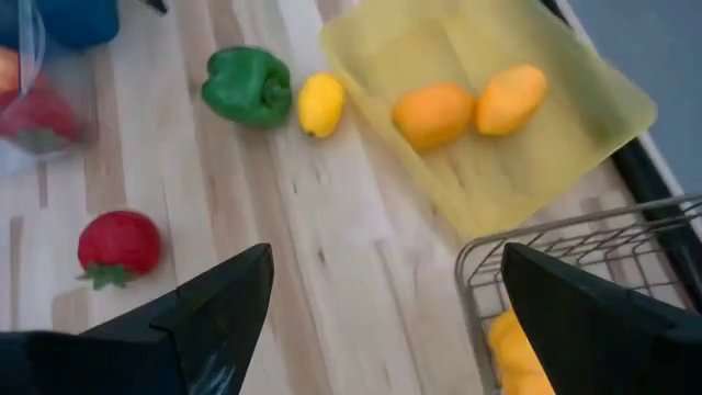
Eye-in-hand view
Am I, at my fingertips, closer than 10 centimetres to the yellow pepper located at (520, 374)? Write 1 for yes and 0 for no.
0

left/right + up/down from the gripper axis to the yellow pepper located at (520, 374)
10.7 centimetres right, then 15.0 centimetres down

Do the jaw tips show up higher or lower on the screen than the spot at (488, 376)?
higher

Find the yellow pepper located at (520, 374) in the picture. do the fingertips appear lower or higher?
higher

